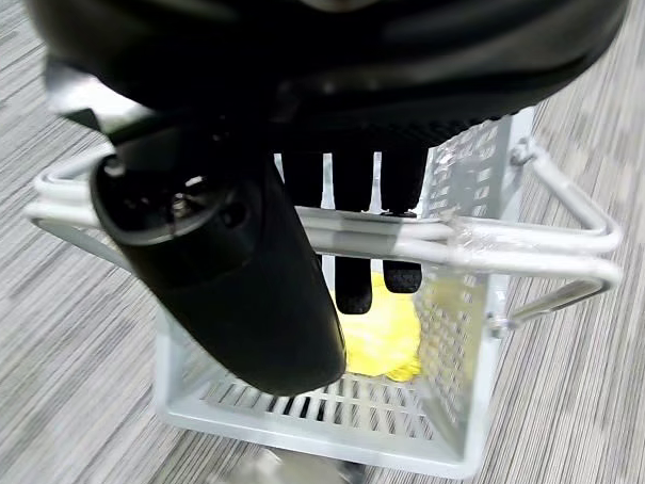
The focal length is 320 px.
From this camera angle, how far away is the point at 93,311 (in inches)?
25.70

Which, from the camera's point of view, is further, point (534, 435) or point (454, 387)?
point (534, 435)

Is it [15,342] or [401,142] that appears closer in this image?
[401,142]

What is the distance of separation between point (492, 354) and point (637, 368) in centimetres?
62.7

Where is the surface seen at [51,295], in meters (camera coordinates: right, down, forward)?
(-0.560, 0.112, 0.671)

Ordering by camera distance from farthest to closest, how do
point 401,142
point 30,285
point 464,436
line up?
point 30,285 → point 464,436 → point 401,142

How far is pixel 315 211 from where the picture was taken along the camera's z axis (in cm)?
10.7

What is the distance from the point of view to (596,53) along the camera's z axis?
5.4 centimetres

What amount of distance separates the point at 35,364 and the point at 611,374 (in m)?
1.087

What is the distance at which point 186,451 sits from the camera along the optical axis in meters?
0.529

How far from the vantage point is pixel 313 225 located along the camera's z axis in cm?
10.5

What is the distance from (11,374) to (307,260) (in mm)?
812

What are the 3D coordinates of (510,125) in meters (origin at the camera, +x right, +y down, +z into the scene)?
(0.143, -0.089, 0.249)

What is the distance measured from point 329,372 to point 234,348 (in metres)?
0.035

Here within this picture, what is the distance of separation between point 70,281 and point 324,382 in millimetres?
794

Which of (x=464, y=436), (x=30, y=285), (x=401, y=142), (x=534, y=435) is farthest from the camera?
(x=30, y=285)

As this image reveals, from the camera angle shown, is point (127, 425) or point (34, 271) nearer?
point (127, 425)

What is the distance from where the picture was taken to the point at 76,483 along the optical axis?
0.507 m

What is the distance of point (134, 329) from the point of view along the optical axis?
24.91 inches

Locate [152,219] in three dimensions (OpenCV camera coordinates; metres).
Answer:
(-0.029, -0.004, 0.055)

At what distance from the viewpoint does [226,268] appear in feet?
0.190

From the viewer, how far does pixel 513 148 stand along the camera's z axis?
24.5cm

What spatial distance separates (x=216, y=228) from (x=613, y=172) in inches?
43.59
